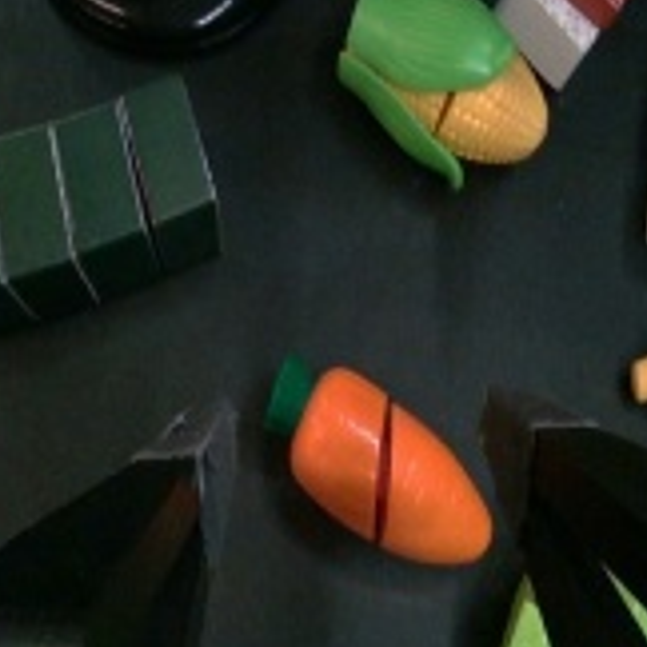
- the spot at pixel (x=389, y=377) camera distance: 229 millimetres.
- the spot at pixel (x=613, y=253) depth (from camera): 247 millimetres.
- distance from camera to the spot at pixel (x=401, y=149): 249 millimetres.
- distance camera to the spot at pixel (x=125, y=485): 103 millimetres.
